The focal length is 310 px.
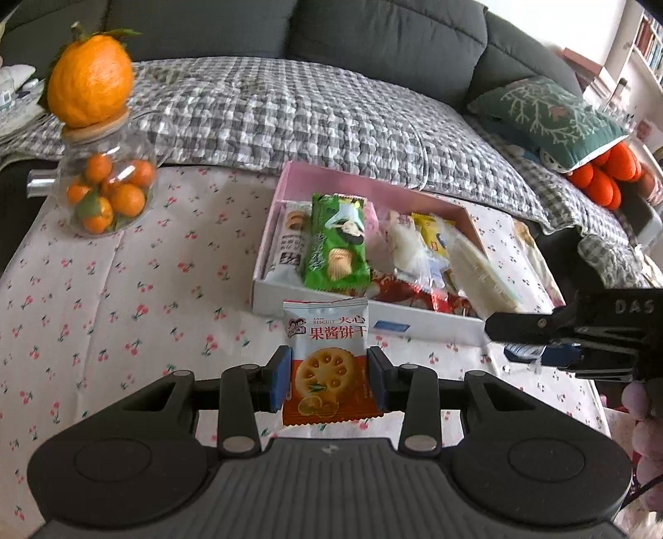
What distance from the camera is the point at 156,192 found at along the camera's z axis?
1.053 ft

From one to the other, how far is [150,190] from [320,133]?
23.5 cm

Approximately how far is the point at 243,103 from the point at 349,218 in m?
0.26

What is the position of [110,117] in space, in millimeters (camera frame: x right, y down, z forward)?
(-216, -163, 215)

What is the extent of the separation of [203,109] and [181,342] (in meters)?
0.32

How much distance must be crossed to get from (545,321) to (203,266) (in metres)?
0.28

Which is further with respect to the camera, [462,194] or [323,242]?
[462,194]

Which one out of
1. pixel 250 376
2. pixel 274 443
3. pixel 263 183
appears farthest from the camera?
pixel 263 183

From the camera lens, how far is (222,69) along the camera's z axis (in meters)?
0.53

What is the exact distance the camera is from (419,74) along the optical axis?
695mm

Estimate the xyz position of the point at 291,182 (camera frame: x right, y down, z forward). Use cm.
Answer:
(-4.6, -12.4, 36.9)

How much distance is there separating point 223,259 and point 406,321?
0.603 ft

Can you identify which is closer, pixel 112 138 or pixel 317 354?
pixel 317 354

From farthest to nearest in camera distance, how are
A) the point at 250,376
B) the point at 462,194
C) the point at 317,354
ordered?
the point at 462,194 → the point at 317,354 → the point at 250,376

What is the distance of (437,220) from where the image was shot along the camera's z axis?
38.7 cm

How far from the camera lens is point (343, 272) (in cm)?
25.9

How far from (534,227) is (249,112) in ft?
1.84

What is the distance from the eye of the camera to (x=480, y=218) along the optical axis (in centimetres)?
45.6

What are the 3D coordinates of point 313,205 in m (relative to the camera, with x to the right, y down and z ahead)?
(-0.015, -0.076, 0.302)

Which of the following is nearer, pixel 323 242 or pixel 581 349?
pixel 581 349

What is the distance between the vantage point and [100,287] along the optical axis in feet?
0.79

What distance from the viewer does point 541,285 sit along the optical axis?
403 millimetres

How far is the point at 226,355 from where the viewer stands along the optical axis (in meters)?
0.24
